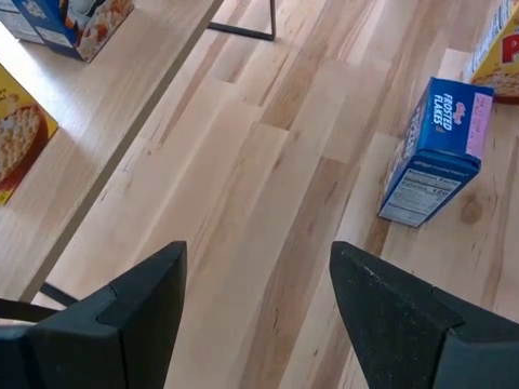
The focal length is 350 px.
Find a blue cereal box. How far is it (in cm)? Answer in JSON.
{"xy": [437, 157], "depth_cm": 23.4}
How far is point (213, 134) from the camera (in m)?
0.418
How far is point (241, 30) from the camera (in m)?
0.483
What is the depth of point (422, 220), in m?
0.317
